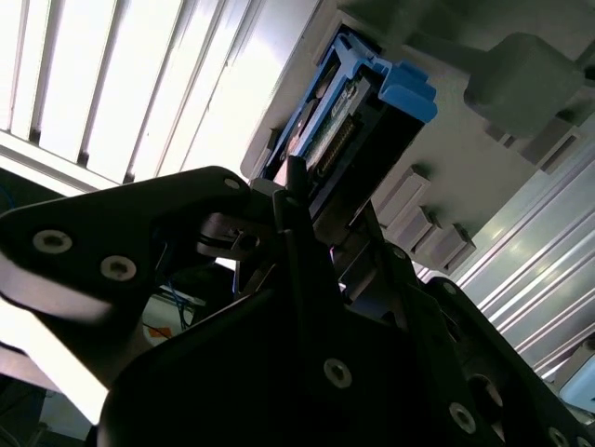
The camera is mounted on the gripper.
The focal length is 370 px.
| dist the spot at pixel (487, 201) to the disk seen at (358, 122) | 0.225 m |
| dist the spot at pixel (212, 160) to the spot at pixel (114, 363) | 0.253 m |
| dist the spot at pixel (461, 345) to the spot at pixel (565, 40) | 0.239 m |
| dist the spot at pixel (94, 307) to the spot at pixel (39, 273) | 0.011 m |
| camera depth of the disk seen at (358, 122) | 0.127 m |
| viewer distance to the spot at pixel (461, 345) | 0.107 m |
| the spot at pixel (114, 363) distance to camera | 0.065 m |
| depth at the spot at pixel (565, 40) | 0.238 m |
